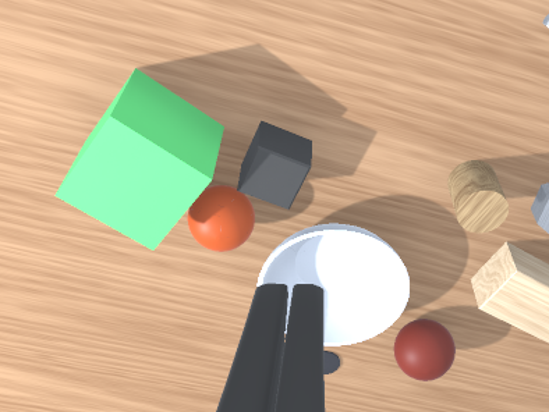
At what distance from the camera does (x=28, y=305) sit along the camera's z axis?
50.0 centimetres

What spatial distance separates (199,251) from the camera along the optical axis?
1.528 feet

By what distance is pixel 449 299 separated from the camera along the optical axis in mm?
480

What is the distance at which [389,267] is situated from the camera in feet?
1.470

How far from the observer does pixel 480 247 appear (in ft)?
1.485

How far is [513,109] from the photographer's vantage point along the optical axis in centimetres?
39.6

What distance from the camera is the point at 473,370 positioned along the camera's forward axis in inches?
20.41

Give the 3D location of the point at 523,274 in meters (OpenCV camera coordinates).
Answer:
(0.156, 0.043, 0.425)

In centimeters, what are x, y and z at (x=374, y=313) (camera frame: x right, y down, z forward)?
(6.7, 7.3, 46.3)

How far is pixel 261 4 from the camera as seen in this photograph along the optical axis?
37.1 cm
